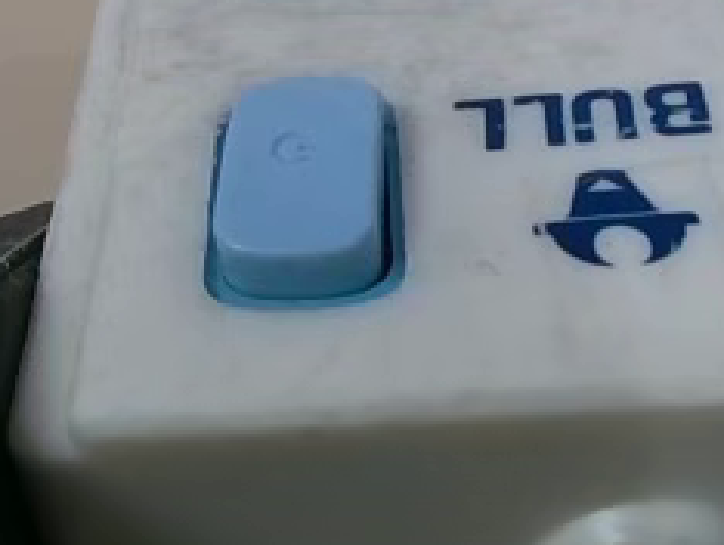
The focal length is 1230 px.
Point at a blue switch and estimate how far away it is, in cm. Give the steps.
Position in the image: (307, 190)
Edge pixels: (215, 190), (394, 190)
Size in the image = 394 - 215 = 179 px
Physical size ≈ 1.1 cm
Depth = focal length × physical size / size in the image = 1230 × 1.1 / 179 = 7.6 cm
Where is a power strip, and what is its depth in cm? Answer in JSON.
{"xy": [471, 305], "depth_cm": 7.5}
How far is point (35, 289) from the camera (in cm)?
8.0
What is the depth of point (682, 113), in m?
0.086
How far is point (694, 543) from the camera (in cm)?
7.3
